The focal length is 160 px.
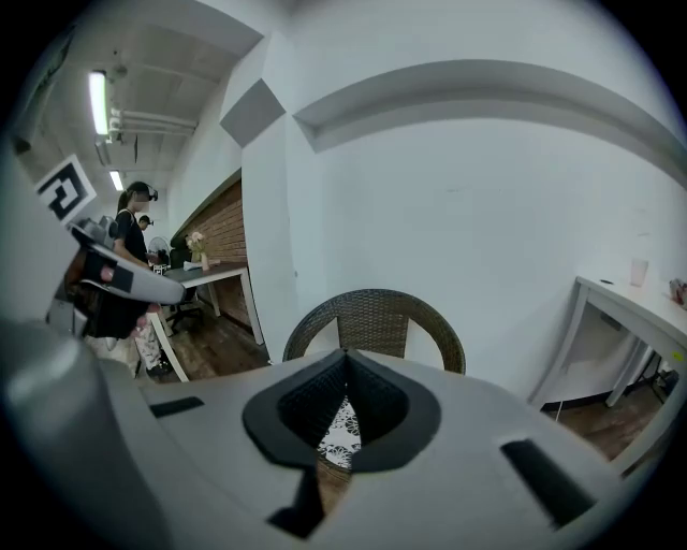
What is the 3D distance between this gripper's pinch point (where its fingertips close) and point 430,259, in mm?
572

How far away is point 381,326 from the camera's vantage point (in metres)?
0.608

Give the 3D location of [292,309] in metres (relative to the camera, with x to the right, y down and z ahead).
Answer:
(-0.243, 0.181, 0.730)

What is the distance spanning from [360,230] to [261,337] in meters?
1.304

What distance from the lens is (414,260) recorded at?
59.4 centimetres

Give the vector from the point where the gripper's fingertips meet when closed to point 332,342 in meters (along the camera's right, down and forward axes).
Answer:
(-0.063, 0.358, 0.785)

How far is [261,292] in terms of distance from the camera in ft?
2.770

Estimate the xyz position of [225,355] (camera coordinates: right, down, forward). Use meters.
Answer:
(-1.033, 0.732, 1.138)

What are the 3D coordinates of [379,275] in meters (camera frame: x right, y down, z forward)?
(0.150, 0.018, 0.678)

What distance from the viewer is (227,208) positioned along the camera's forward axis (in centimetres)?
129.4

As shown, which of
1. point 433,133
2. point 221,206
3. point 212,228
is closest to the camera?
point 433,133

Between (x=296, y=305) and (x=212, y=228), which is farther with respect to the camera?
(x=212, y=228)

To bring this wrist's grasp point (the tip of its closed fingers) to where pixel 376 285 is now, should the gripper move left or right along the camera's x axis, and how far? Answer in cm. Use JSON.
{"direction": "right", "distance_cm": 14.6}

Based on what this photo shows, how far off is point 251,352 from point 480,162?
72.96 inches

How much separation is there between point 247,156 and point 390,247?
909mm

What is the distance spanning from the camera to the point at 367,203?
25.13 inches

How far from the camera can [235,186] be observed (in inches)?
45.49

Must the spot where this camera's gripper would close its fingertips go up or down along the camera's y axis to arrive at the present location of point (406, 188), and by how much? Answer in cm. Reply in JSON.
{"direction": "up", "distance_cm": 36.6}

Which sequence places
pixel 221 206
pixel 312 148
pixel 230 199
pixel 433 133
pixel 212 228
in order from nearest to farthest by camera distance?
pixel 433 133, pixel 312 148, pixel 230 199, pixel 221 206, pixel 212 228

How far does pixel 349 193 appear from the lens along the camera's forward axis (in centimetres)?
66.8

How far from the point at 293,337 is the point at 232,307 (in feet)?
5.117

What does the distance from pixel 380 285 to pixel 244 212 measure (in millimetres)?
825

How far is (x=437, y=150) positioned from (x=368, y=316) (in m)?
0.683

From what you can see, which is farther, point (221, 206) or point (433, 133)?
point (221, 206)

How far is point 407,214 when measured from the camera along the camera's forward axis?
572 millimetres

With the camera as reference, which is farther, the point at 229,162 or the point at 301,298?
the point at 229,162

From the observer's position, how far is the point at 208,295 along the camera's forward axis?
2.077 meters
